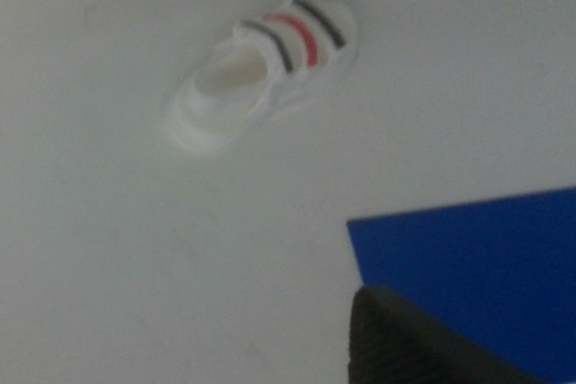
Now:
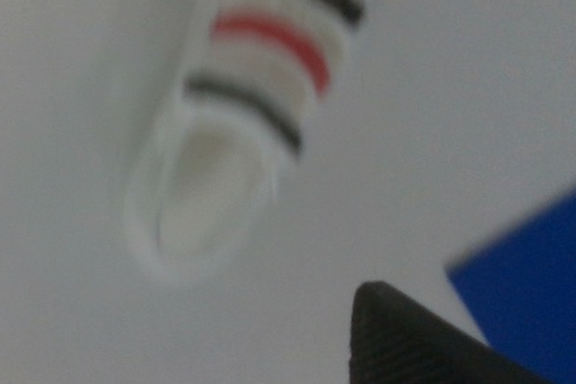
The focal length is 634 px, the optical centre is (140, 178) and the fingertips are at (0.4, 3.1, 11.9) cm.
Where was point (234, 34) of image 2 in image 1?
[276, 19]
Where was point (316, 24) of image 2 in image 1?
[319, 36]
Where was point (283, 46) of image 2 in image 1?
[299, 34]
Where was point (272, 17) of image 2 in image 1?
[298, 20]
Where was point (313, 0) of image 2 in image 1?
[320, 27]
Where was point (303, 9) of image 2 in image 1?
[314, 27]
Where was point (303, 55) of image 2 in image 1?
[307, 43]
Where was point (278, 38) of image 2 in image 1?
[298, 29]
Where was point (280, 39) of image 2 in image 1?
[299, 30]
